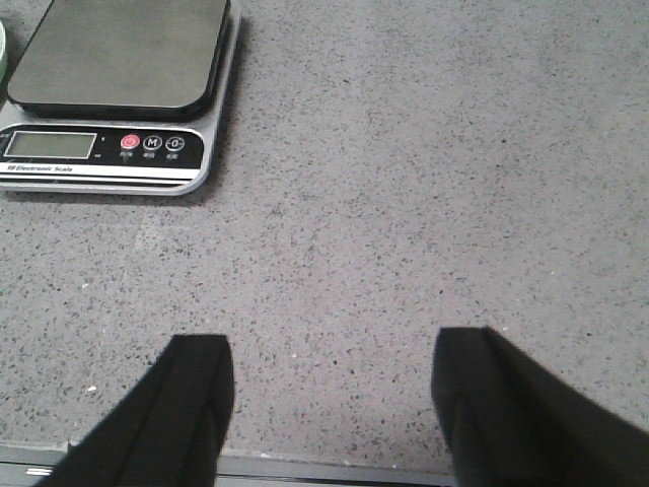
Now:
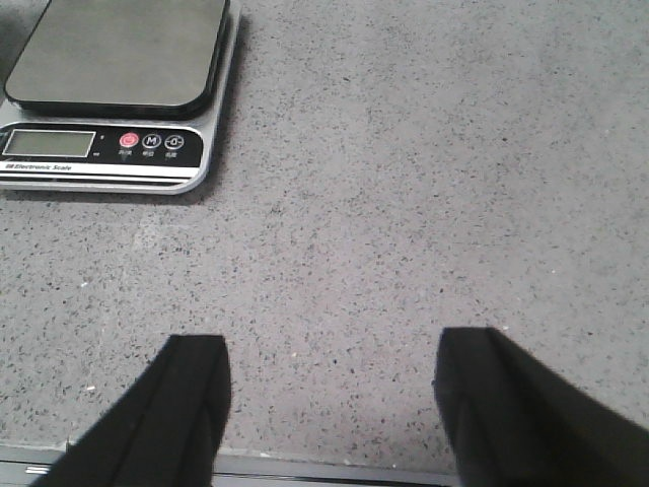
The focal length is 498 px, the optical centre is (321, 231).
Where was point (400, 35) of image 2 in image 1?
[399, 37]
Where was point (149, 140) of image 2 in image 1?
[150, 142]
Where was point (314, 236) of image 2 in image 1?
[315, 238]
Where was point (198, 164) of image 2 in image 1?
[198, 166]
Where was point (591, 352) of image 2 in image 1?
[590, 353]
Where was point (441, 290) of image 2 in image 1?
[441, 291]
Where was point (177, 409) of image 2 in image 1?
[180, 407]
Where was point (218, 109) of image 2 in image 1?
[219, 110]
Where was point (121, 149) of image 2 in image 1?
[122, 151]
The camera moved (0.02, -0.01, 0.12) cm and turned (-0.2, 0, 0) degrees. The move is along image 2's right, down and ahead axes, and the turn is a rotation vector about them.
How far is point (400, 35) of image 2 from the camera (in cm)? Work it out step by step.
Same point in image 1: (399, 37)
Lens distortion: small
Without the rotation = (399, 37) rotated by (0.2, 0, 0) degrees = (399, 35)
Parallax in x = 399 − 400 = -1 px, too small to triangulate
Estimated depth ≈ 41.8 cm
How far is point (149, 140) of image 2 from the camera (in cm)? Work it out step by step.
Same point in image 1: (150, 142)
Lens distortion: small
Without the rotation = (150, 142) rotated by (0.2, 0, 0) degrees = (150, 140)
Parallax in x = 150 − 149 = 1 px, too small to triangulate
Estimated depth ≈ 32.4 cm
